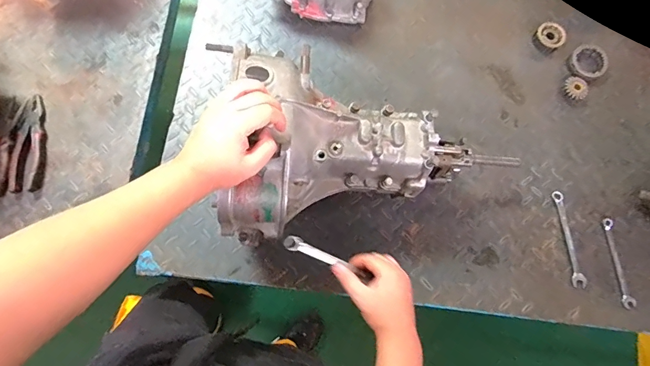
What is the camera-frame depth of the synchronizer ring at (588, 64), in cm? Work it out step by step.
Edge pixels: (567, 62), (608, 62)
Real span parallel to the image plane ≈ 8.3 cm
Span in pixels = 608 − 567 = 41 px
Focal length ≈ 400 px
Depth = focal length × real span / span in pixels = 400 × 8.3 / 41 = 81.0 cm
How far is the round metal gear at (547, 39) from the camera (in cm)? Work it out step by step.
Edge pixels: (532, 37), (566, 37)
Real span parallel to the image plane ≈ 7.0 cm
Span in pixels = 566 − 532 = 34 px
Depth = focal length × real span / span in pixels = 400 × 7.0 / 34 = 82.4 cm
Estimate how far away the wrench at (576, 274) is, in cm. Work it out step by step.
Edge pixels: (556, 190), (581, 288)
Real span parallel to the image plane ≈ 18.6 cm
Span in pixels = √((581 − 556)² + (288 − 190)²) = 101 px
Depth = focal length × real span / span in pixels = 400 × 18.6 / 101 = 73.7 cm
